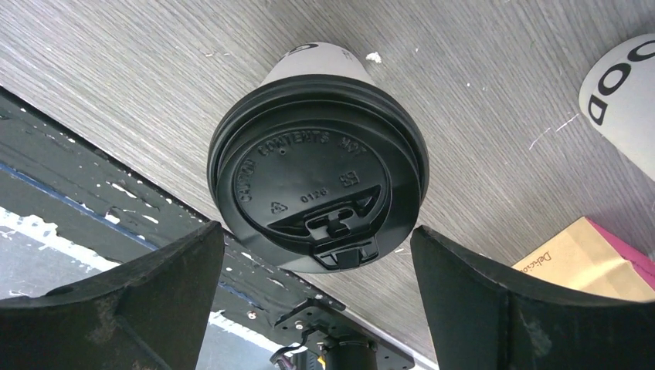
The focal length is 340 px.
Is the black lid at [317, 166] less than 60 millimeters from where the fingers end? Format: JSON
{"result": true}

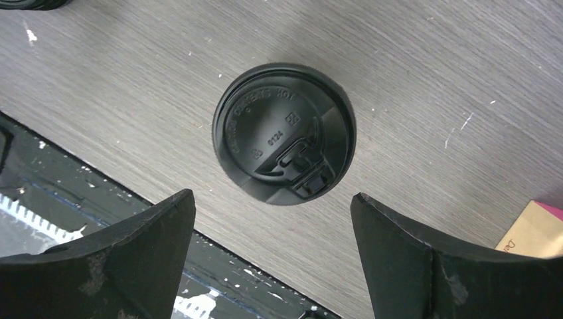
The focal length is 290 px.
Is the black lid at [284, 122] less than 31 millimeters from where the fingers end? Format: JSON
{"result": false}

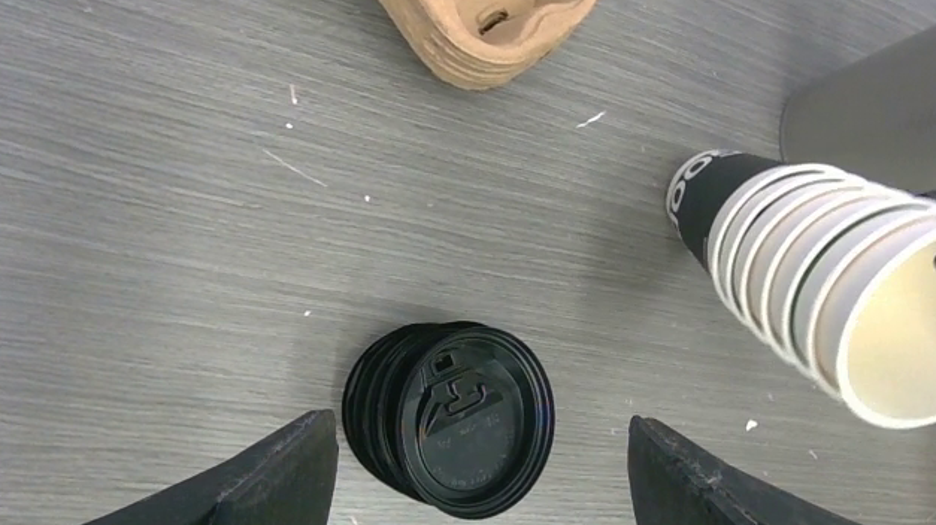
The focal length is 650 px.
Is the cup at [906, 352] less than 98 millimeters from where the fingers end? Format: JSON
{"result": false}

